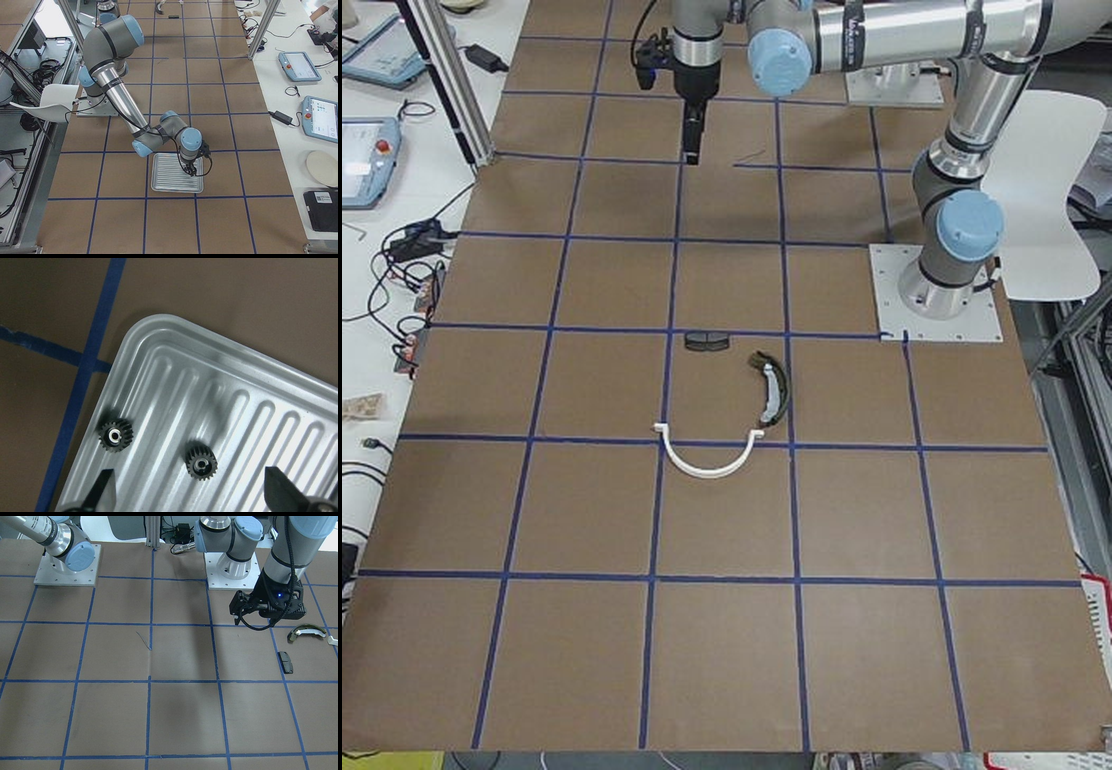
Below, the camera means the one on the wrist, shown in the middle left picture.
<question>How much must you move, and which ways, to put your fingers on the silvery ribbed tray at (x=173, y=337)?</question>
<answer>0.9 cm left, then 8.9 cm up, then 1.7 cm forward</answer>
